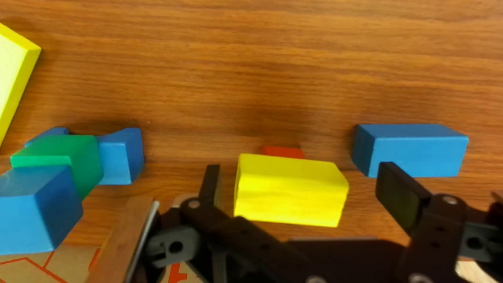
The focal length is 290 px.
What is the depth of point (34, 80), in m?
0.188
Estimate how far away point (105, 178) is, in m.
0.183
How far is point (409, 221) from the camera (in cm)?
13.1
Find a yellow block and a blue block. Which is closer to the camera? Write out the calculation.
Yellow block: at (290, 192), depth ≈ 15.5 cm
Blue block: at (420, 151), depth ≈ 17.7 cm
Depths: 15.5 < 17.7
Answer: yellow block
